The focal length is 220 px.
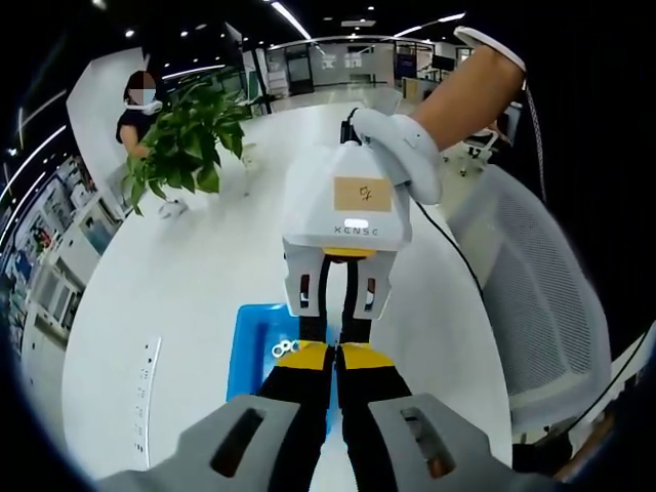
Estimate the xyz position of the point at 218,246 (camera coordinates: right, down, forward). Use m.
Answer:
(-0.254, -0.003, 0.437)

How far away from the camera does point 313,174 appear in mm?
100

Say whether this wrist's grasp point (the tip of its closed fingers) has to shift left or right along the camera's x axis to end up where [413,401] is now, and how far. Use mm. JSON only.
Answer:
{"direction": "right", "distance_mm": 22}

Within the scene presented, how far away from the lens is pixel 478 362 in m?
0.225

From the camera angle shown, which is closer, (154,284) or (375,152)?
(375,152)

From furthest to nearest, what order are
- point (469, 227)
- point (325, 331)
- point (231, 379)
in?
point (469, 227) → point (231, 379) → point (325, 331)

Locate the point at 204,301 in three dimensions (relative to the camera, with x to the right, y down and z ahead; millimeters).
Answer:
(-237, 100, 342)

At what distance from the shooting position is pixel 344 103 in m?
1.336

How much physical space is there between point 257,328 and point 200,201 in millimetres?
462

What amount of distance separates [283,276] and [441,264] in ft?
0.910

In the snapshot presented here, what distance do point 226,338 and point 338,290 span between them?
0.201 metres

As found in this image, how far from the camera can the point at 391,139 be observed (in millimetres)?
94

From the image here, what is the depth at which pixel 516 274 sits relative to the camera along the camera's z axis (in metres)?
0.270

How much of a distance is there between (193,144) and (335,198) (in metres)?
0.429

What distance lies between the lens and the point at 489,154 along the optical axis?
5.534 feet

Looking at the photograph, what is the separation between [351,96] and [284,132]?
446.8 cm

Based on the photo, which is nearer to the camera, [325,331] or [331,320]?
[325,331]

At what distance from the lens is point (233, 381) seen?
20.5 centimetres

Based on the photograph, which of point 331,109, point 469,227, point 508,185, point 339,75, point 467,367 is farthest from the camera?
point 339,75

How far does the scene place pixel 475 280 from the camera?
313mm

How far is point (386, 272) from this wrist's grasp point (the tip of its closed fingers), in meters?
0.072

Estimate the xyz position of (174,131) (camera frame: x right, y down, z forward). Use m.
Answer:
(-0.370, -0.272, 0.351)

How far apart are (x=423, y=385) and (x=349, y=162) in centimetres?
27.6

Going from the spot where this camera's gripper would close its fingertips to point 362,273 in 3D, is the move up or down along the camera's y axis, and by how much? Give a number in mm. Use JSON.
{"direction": "up", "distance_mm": 40}

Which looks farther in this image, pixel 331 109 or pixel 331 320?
pixel 331 109

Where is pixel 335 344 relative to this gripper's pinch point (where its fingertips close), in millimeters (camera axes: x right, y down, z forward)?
(1, 75, 163)

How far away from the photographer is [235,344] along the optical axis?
235 millimetres
